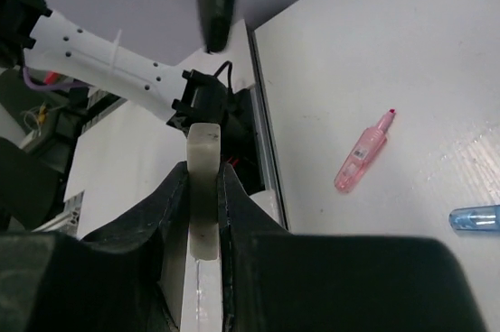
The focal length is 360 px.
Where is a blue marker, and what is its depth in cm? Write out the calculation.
Position in the image: (473, 217)
Edges: (474, 207), (474, 230)
Apparent size = 230 - 207 = 23 px
Physical size ≈ 2.0 cm
Distance = focal length * physical size / apparent size = 360 * 2.0 / 23 = 31.3 cm
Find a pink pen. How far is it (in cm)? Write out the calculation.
Position in the image: (372, 141)
Edges: (340, 190), (392, 109)
Apparent size = sqrt((392 - 340)^2 + (190 - 109)^2) = 96 px
Physical size ≈ 11.7 cm
Distance = focal length * physical size / apparent size = 360 * 11.7 / 96 = 43.9 cm
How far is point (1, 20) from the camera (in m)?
0.385
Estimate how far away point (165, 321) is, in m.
0.079
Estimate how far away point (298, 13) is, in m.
0.641
